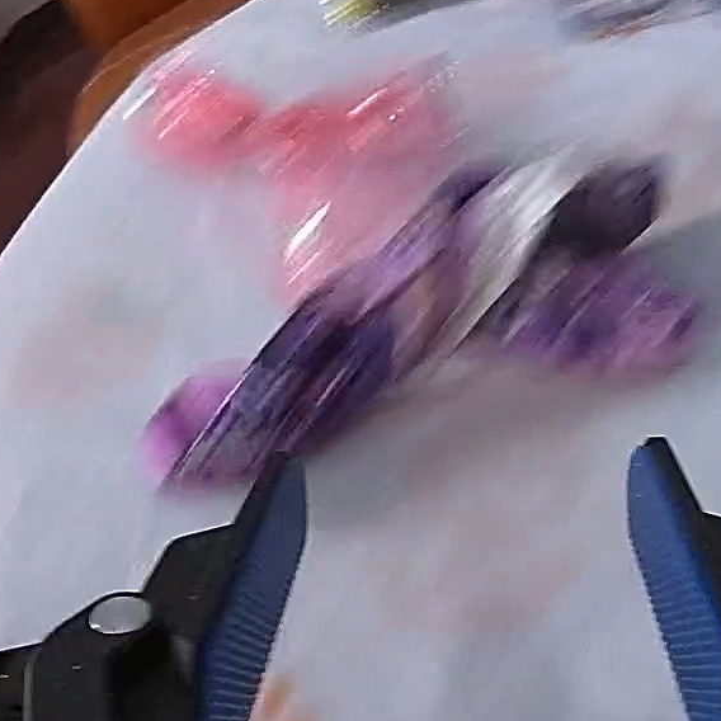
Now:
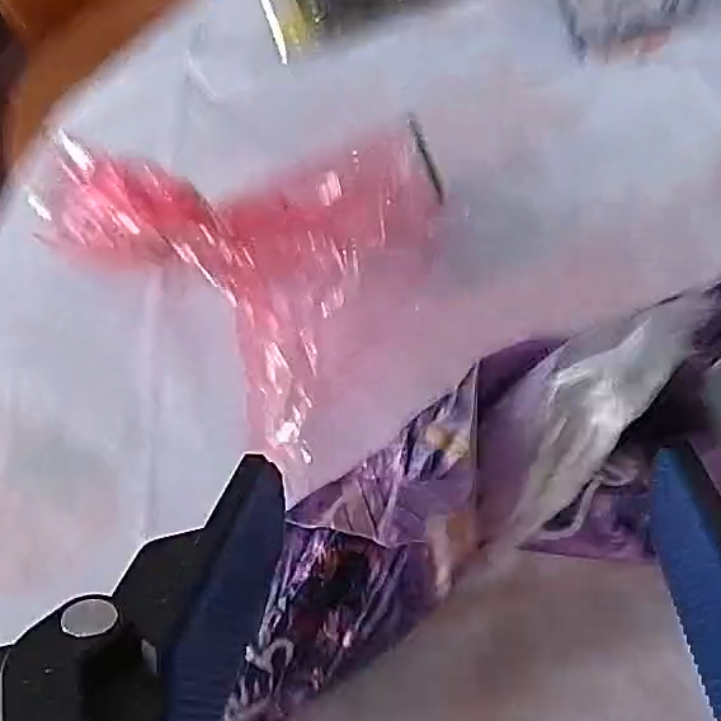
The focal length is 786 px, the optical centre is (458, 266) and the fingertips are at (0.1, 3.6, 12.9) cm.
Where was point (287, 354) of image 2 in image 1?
[314, 230]
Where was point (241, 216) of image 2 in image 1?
[289, 120]
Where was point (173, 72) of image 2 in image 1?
[241, 38]
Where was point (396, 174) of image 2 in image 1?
[415, 97]
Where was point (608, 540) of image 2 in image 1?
[542, 341]
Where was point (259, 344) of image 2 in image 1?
[293, 221]
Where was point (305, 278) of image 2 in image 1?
[334, 170]
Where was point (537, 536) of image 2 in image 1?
[484, 333]
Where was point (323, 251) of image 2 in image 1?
[350, 150]
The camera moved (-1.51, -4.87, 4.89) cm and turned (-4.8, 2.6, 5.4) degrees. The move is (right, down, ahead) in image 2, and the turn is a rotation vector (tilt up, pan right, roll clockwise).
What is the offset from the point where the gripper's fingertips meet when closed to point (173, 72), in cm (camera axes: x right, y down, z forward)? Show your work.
Match in image 1: (241, 38)
Lens distortion: large, but it mostly cancels out here
With the camera's turn undone = (241, 38) rotated by (4.8, -2.6, -5.4) degrees = (171, -15)
Shift in y = -15 - 72 = -87 px
Pixels from centre = -15 - 266 = -281 px
Depth = (focal length * move down - pixels from centre * move ahead) / shift = (786 * (-4.87) - (-281) * 4.89) / (-87) = (-3827.82 - (-1374.09)) / (-87) = -2453.73 / (-87) = 28.2 cm
Right of the camera: about -11.0 cm
Down from the camera: about -7.5 cm
From the fingertips = (right, down, depth) - fingertips = (-11.0, -7.5, 28.2) - (0.1, 3.6, 12.9) = (-11.1, -11.1, 15.3) cm
Between the fingers? no
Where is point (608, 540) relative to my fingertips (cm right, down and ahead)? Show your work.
Match in image 1: (542, 341)
Lens distortion: large, but it mostly cancels out here
With the camera's turn undone = (542, 341) rotated by (4.8, -2.6, -5.4) degrees = (509, 268)
Shift in y = 268 - 540 = -272 px
Pixels from centre = 268 - 266 = 2 px
Depth = (focal length * move down - pixels from centre * move ahead) / shift = (786 * (-4.87) - 2 * 4.89) / (-272) = (-3827.82 - 9.78) / (-272) = -3837.6 / (-272) = 14.1 cm
Right of the camera: about 2.9 cm
Down from the camera: about 5.2 cm
From the fingertips = (right, down, depth) - fingertips = (2.9, 5.2, 14.1) - (0.1, 3.6, 12.9) = (2.8, 1.6, 1.2) cm
Between the fingers? maybe
